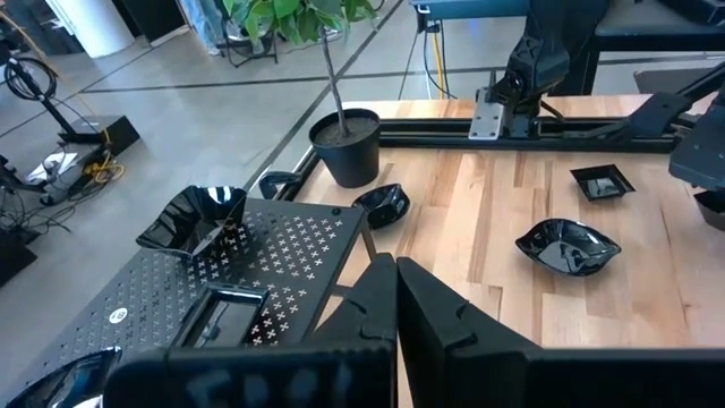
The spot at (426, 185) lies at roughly 0.602 metres from the camera.
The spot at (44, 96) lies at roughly 2.466 metres from the camera.
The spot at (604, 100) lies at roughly 0.664 metres from the camera.
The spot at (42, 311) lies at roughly 1.797 metres from the camera.
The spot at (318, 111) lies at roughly 2.727 metres from the camera.
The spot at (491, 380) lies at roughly 0.046 metres from the camera.
